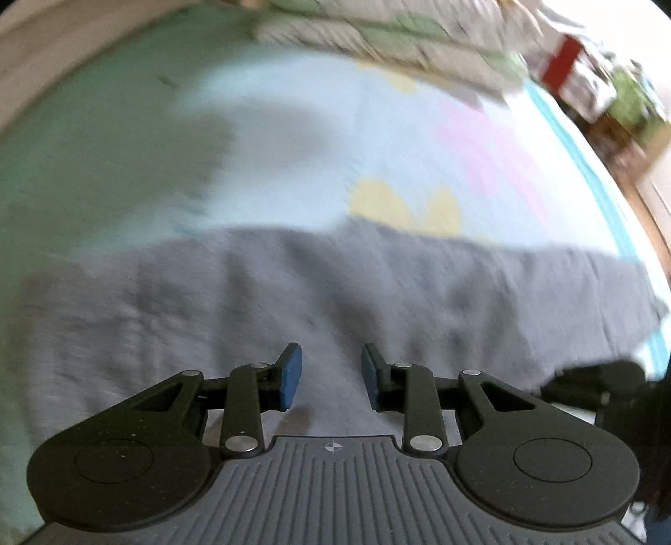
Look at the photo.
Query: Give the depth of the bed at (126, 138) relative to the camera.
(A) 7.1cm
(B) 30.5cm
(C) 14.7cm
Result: (B) 30.5cm
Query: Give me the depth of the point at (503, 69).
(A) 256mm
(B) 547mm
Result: (B) 547mm
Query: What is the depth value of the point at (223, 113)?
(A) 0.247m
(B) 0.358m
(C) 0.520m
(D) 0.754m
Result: (B) 0.358m
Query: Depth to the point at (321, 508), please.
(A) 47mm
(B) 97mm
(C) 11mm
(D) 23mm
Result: (A) 47mm
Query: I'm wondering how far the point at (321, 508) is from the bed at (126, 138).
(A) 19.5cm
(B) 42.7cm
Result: (B) 42.7cm
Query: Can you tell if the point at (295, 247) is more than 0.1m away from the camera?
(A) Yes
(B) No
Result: (A) Yes
